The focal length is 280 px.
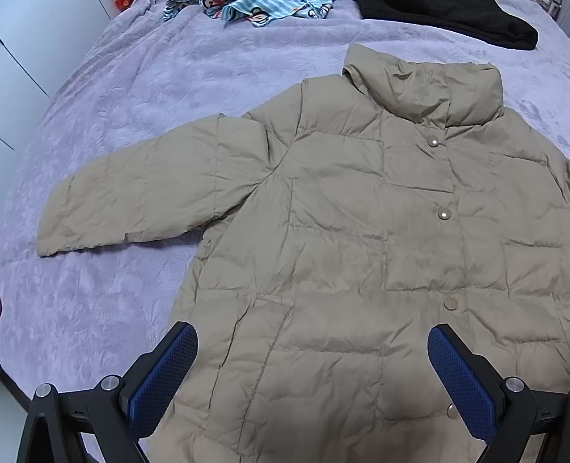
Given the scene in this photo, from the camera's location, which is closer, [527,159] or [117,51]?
[527,159]

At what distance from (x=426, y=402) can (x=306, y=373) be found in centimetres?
10.5

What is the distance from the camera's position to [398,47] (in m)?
0.39

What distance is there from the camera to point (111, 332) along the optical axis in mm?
275

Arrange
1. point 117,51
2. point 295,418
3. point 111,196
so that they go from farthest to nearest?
point 117,51
point 111,196
point 295,418

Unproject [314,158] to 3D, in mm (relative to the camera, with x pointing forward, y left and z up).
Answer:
(305, -32, 82)

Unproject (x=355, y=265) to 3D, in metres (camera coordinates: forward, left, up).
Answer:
(0.256, -0.066, -0.032)

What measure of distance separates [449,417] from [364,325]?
0.385 ft

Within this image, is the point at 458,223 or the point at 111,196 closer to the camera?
the point at 458,223

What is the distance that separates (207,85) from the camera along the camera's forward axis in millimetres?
409

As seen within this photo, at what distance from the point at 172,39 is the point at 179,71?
18.0cm

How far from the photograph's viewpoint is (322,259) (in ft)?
0.85

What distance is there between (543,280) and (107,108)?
749 mm

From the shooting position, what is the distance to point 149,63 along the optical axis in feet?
1.60

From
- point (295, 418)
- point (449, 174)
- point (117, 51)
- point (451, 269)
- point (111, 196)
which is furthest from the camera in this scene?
point (117, 51)

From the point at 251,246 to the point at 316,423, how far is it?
0.17 metres

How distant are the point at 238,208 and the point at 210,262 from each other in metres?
0.07

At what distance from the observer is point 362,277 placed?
9.79 inches

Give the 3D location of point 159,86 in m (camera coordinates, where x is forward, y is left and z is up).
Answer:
(0.442, 0.246, 0.279)

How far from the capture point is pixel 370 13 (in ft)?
1.37

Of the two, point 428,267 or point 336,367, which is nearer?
point 336,367

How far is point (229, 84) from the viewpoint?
1.311ft

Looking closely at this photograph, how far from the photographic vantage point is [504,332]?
0.615 feet
